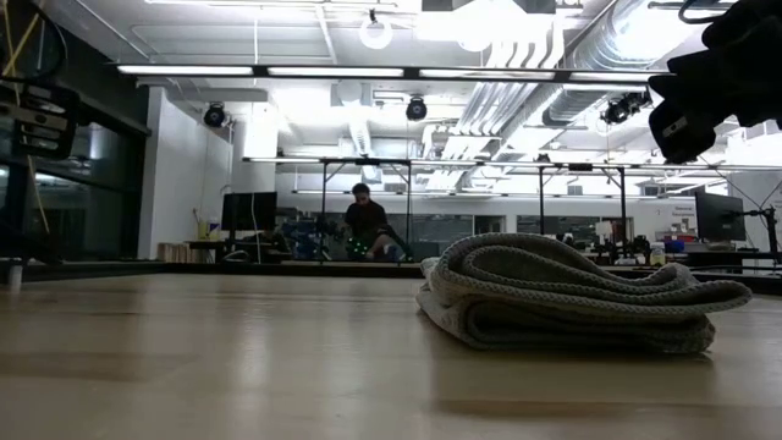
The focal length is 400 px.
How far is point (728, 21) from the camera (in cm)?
36.7
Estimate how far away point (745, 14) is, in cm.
35.3
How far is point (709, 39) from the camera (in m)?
0.386
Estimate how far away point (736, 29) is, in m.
0.364
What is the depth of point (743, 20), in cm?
35.6
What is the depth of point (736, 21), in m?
0.362
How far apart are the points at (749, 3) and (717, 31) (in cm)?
3.2
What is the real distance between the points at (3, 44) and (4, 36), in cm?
0.7
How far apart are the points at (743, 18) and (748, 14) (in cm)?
0.5
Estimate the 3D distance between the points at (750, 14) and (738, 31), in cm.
1.5
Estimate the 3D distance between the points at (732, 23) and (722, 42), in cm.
1.6
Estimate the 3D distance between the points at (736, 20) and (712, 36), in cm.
2.2
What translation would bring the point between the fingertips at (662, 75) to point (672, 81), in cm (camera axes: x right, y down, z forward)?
1.7, 0.1, 1.2
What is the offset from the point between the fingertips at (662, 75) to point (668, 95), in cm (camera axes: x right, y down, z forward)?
1.2, 1.4, 1.0
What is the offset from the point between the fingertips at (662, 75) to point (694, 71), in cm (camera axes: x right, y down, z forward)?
1.5, 0.3, -1.6
